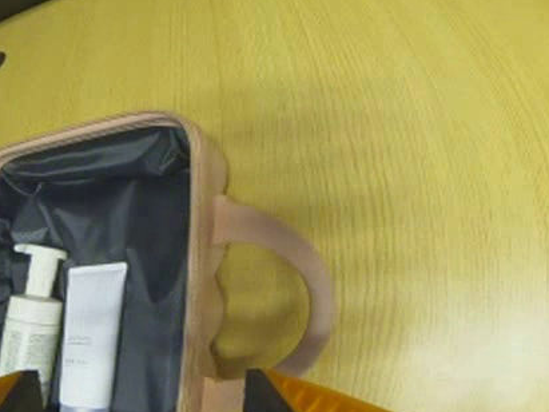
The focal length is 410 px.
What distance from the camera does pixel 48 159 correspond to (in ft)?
1.011

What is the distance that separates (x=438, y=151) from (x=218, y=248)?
200 millimetres

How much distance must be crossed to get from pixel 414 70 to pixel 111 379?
394mm

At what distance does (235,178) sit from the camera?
0.321 m

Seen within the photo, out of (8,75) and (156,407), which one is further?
(8,75)

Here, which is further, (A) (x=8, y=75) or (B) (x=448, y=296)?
(A) (x=8, y=75)

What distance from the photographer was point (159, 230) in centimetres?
30.8

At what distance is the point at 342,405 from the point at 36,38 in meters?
0.558

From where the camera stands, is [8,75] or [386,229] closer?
[386,229]

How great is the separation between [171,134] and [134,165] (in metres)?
0.050

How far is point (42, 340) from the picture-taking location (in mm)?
271

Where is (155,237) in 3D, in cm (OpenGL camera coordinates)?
(-9.3, -2.8, -30.8)

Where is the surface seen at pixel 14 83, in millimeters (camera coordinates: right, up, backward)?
(-305, 187, -407)

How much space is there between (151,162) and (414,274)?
0.227 meters

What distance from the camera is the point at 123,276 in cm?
30.1

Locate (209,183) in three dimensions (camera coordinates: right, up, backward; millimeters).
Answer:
(-43, 16, -263)

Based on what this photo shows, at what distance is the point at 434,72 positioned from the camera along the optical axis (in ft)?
1.061

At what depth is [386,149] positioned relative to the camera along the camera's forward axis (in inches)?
12.22

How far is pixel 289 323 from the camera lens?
0.282m

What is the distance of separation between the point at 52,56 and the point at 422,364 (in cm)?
52.1

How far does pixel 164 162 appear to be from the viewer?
12.34 inches
